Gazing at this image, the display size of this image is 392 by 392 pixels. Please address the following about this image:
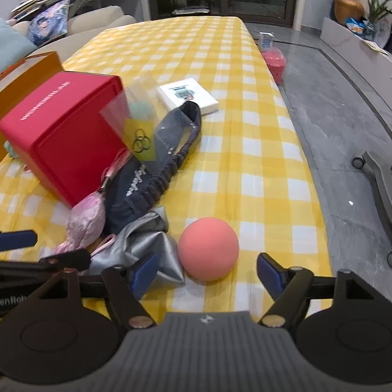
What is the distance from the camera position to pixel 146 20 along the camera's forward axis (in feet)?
6.51

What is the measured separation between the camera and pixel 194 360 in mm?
38

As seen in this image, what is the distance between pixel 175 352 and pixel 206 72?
0.47 m

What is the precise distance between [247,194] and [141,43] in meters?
0.61

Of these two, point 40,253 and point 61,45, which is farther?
point 61,45

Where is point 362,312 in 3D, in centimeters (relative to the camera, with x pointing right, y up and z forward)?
(4.9, -3.4, 4.7)

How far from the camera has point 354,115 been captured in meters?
0.97

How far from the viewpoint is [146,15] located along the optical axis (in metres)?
1.92

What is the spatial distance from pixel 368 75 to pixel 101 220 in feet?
6.60

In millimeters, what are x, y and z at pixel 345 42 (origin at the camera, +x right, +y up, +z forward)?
(1338, 1431, 1366)

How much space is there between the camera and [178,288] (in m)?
0.19

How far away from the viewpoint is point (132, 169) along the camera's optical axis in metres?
0.26

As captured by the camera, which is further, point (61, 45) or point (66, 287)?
point (61, 45)

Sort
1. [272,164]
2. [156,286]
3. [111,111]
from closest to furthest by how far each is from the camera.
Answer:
1. [156,286]
2. [111,111]
3. [272,164]

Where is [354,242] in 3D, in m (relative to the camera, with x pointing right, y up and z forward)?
(0.522, -0.151, 0.602)

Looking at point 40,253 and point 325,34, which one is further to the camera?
point 325,34

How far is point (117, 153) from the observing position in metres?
0.26

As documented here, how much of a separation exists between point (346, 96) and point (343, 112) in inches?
9.54

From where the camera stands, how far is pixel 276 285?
0.10 m

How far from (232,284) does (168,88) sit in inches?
12.59

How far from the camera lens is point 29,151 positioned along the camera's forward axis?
15.0cm

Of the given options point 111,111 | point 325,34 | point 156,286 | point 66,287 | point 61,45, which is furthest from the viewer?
point 325,34

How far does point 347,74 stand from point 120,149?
1854mm
